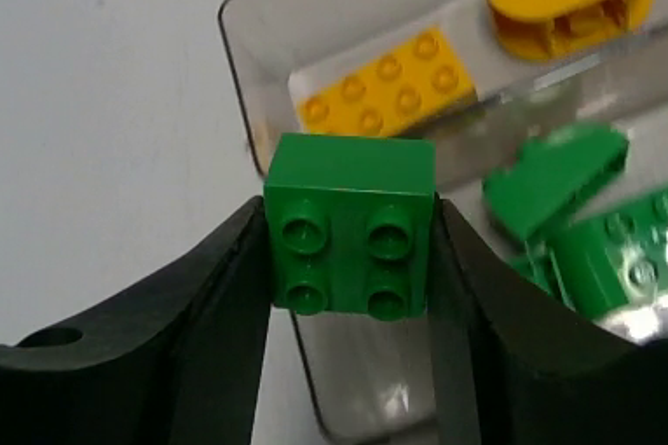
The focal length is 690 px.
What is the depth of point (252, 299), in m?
0.117
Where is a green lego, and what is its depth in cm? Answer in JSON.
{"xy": [347, 199], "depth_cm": 12.7}
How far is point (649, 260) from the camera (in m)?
0.213
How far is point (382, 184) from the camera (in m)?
0.128
